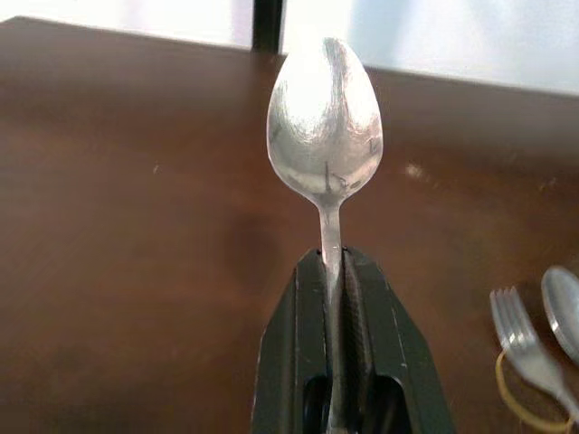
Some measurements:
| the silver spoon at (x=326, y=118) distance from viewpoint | 12.3 centimetres |
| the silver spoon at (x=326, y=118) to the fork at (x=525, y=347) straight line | 17.7 centimetres |
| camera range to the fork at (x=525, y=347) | 20.2 centimetres |
